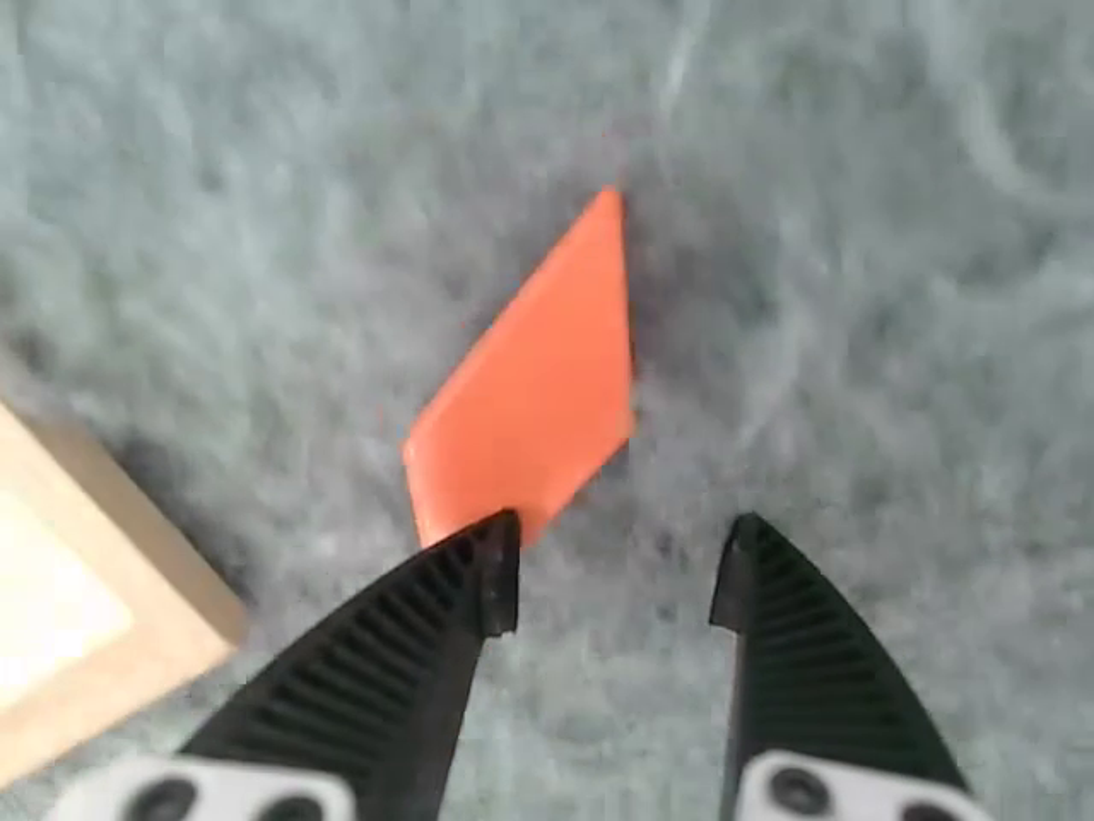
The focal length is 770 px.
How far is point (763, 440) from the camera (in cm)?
11.8
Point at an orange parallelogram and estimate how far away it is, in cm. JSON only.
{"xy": [530, 414], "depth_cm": 11.3}
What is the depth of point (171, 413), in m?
0.124
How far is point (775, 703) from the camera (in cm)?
8.7
